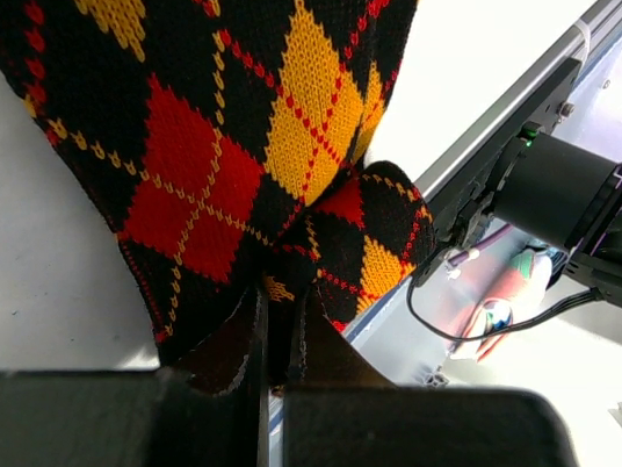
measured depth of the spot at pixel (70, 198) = 4 in
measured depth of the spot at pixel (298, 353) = 3 in
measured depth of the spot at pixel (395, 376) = 18 in
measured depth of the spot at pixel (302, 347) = 4 in
